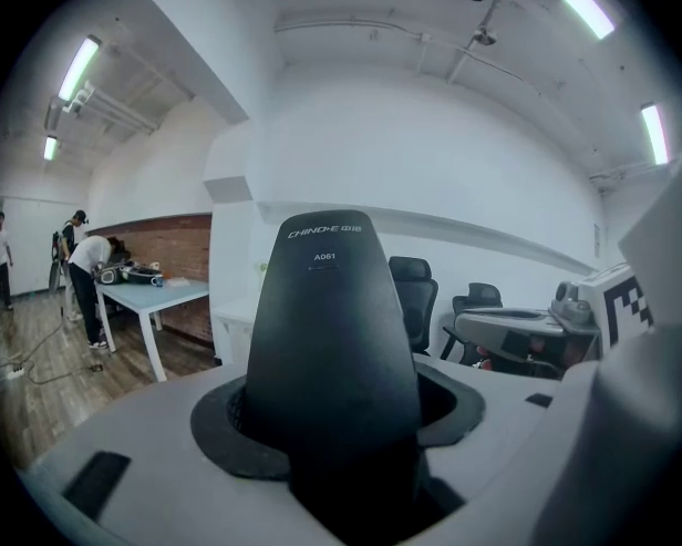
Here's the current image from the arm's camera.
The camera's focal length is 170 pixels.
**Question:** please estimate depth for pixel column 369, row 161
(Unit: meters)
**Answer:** ~1.056 meters

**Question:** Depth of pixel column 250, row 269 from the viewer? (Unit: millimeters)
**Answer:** ~1168 millimeters

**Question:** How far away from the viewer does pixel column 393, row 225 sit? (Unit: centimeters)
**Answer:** ~125.4 centimeters

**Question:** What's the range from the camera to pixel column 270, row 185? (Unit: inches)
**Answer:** ~43.5 inches

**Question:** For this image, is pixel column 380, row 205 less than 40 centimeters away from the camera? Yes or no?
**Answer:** no

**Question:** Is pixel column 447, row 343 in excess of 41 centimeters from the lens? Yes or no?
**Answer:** yes

